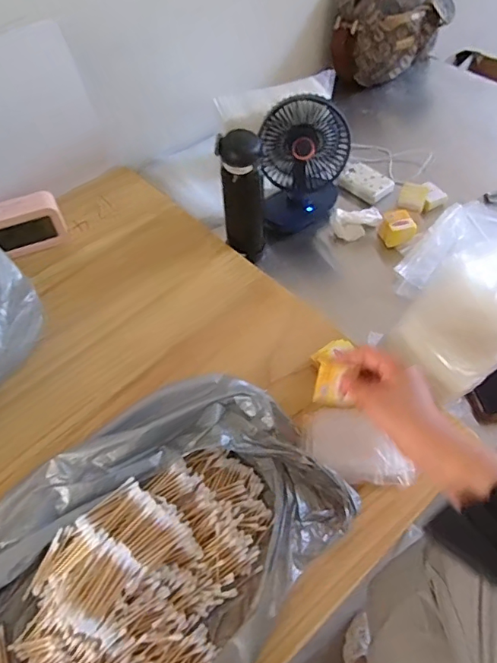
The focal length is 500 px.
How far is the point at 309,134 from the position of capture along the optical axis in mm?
827

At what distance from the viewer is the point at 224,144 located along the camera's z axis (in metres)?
0.71

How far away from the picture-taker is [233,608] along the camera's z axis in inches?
19.87

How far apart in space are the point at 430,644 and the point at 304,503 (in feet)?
0.91

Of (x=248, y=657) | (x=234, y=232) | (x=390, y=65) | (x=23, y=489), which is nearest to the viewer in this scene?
(x=248, y=657)

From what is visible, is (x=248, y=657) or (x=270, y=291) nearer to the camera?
(x=248, y=657)

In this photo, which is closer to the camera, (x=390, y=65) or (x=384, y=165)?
(x=384, y=165)

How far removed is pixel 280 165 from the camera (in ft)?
2.80

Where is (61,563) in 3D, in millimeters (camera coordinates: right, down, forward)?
(-192, 240, 505)

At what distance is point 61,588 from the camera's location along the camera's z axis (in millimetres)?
477

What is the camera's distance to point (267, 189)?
0.89 meters

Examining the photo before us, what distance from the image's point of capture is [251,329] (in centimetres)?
72.0

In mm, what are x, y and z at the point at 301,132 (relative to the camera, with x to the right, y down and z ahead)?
(86, -327, 827)

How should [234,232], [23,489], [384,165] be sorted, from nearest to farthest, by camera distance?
[23,489]
[234,232]
[384,165]

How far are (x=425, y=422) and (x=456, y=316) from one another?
0.19m

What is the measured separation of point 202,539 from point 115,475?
11.8cm

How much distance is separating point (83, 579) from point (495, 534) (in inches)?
14.46

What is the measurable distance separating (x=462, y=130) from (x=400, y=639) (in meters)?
1.16

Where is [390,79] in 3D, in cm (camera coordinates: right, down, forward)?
(33.6, -59.7, 119.9)

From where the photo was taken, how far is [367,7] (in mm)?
1066

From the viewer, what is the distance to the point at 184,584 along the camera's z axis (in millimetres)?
500

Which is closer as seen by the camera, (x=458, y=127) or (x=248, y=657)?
(x=248, y=657)

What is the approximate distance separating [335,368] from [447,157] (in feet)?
3.45
